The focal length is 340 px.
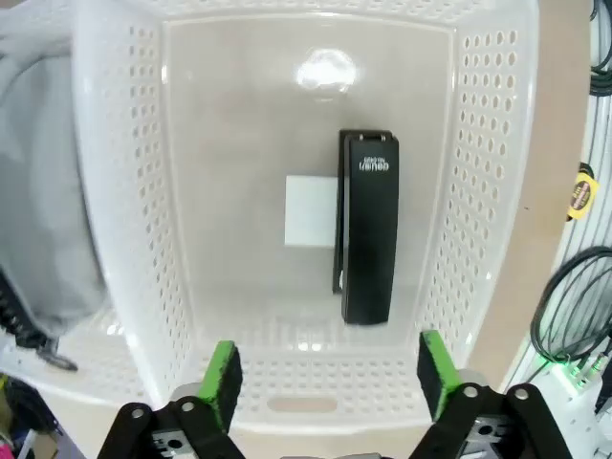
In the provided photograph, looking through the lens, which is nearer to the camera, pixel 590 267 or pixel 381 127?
pixel 381 127

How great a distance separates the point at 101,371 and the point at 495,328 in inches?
14.36

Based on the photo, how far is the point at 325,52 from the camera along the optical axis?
18.7 centimetres

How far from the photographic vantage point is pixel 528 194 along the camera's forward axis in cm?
23.4

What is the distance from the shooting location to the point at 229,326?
278 mm

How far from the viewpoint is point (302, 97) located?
200 millimetres

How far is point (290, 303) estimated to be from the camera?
0.27m

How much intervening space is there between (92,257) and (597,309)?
0.77 meters

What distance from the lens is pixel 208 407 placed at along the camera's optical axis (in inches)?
3.88

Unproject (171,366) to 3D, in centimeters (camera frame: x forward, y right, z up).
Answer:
(23.8, -10.8, -9.1)

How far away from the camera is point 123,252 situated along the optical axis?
7.03 inches

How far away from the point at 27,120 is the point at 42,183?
4.6 cm

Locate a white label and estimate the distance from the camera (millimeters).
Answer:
[311,211], 235 millimeters

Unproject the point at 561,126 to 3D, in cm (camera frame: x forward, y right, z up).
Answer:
(20.7, 19.3, 9.4)

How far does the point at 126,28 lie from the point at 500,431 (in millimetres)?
248

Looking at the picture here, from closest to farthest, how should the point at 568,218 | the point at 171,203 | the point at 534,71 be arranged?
1. the point at 534,71
2. the point at 171,203
3. the point at 568,218

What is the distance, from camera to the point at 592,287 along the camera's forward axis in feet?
1.52

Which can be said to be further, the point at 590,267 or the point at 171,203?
the point at 590,267
